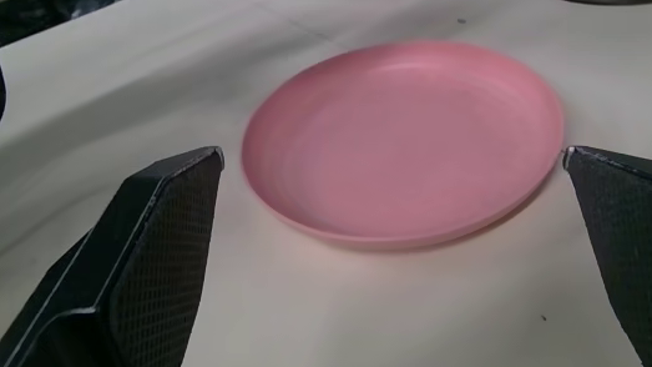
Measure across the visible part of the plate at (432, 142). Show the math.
Actual size: about 18.9 cm
Opposite edges: (242, 161), (563, 129)
Apparent size = sqrt((563 - 242)^2 + (161 - 129)^2) = 323 px
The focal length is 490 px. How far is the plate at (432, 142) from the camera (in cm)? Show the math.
Distance from the camera = focal length * actual size / apparent size = 490 * 18.9 / 323 = 28.7 cm
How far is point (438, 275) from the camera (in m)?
0.236
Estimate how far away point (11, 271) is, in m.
0.296
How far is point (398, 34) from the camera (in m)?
0.454
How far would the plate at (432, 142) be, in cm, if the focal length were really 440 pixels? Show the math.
Distance from the camera = focal length * actual size / apparent size = 440 * 18.9 / 323 = 25.7 cm
